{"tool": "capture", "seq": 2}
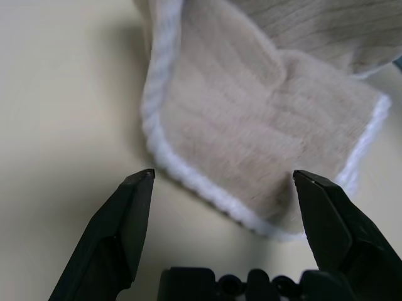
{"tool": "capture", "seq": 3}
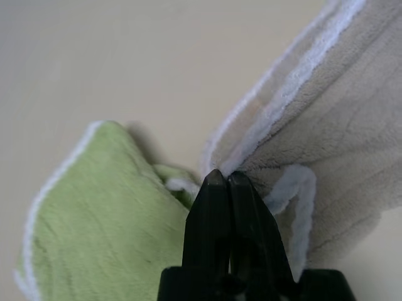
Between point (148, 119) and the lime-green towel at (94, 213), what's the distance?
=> About 10.6 centimeters.
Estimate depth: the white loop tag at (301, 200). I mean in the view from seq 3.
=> Around 13.4 centimeters.
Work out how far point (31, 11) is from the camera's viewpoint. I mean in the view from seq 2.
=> I'd estimate 16.5 centimeters.
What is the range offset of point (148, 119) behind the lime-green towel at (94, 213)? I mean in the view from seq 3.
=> Looks like 7.4 centimeters.
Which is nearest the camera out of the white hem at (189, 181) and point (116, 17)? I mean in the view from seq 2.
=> Pretty sure it's the white hem at (189, 181).
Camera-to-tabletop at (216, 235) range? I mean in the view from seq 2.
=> I'd estimate 13.3 centimeters.
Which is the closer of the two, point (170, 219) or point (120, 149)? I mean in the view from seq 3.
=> Closer: point (170, 219)
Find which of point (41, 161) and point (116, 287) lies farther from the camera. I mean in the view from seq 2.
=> Point (41, 161) is the more distant one.
